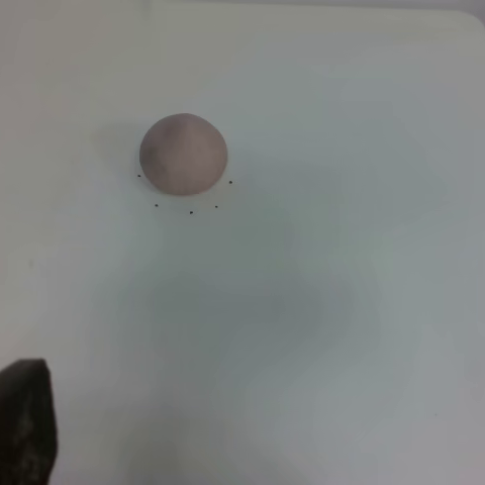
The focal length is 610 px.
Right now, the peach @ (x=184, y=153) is 0.361 meters from the gripper tips.
